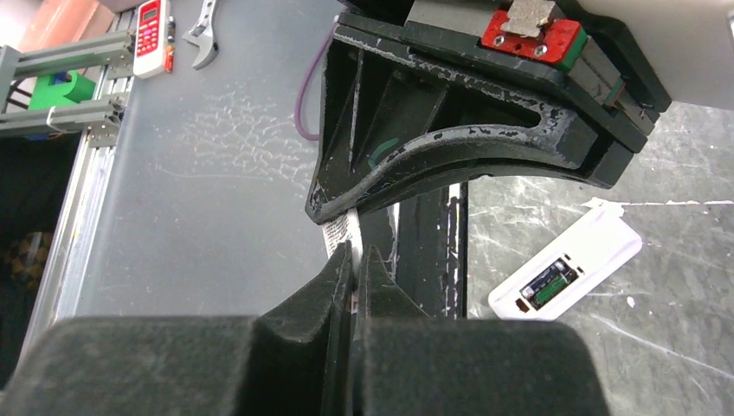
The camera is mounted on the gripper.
pixel (x=151, y=282) range from camera	46.9 cm
viewer distance to pixel (x=311, y=273)	40.2 cm
pixel (x=603, y=113) ↔ pixel (x=627, y=123) distance	1.6 cm
depth reading for pixel (x=705, y=386)	28.2 cm
pixel (x=603, y=113) depth (from camera)	8.5 cm
true distance pixel (x=447, y=239) to pixel (x=311, y=273)	14.9 cm
closer to camera (pixel (x=444, y=159) vs pixel (x=447, y=239))	pixel (x=444, y=159)
spatial distance pixel (x=705, y=386) to pixel (x=151, y=282)	56.5 cm
